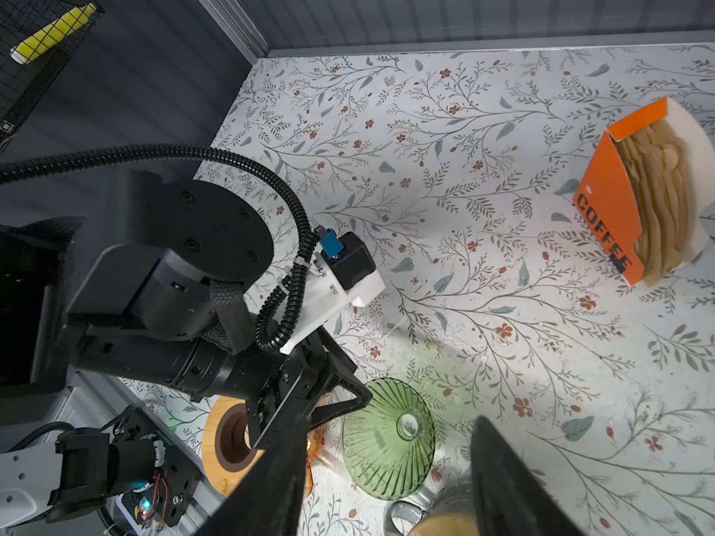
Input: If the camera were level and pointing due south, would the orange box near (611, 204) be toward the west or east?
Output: west
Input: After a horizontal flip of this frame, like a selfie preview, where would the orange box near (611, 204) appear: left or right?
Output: left
